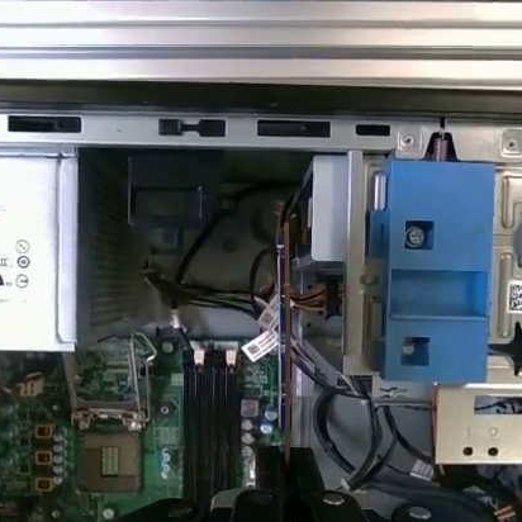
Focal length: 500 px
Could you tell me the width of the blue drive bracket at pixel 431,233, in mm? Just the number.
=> 40
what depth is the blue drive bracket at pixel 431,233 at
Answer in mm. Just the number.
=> 186
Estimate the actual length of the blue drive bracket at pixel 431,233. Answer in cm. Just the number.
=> 8.1
